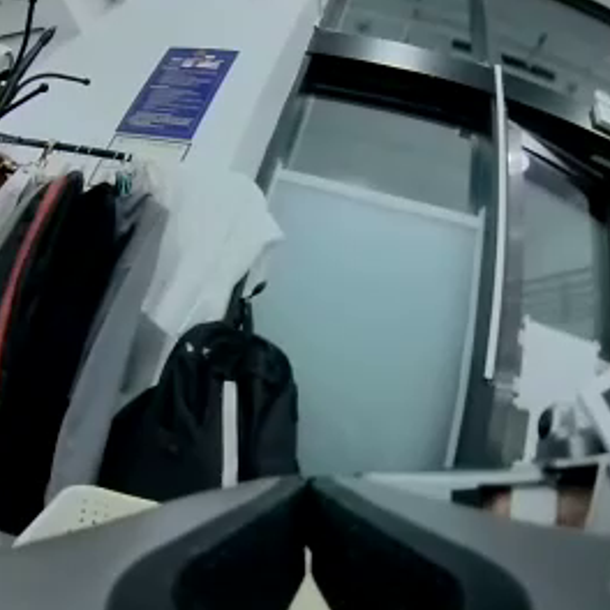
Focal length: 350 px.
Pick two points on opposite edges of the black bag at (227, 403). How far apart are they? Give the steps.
True size ≈ 33.0 cm
Endpoints: (112, 427), (293, 390)
Size in pixels = √((293 − 112)² + (427 − 390)²) = 185 px
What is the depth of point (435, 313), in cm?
122.5
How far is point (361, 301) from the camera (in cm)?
124.3
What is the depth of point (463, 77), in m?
1.39
